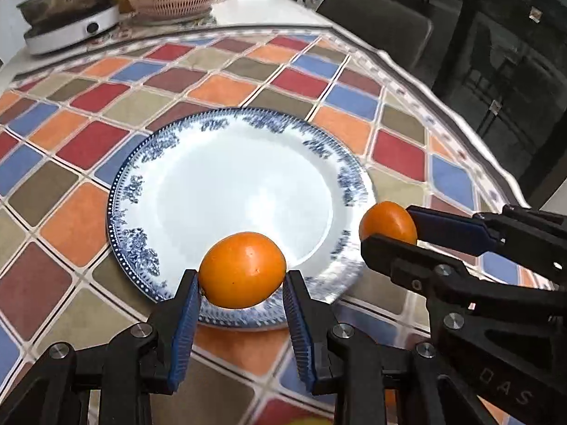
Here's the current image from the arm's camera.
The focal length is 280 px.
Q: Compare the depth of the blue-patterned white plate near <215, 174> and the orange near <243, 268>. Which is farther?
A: The blue-patterned white plate
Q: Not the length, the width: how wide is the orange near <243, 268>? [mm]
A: 35mm
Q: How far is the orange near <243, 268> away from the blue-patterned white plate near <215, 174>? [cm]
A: 14.5cm
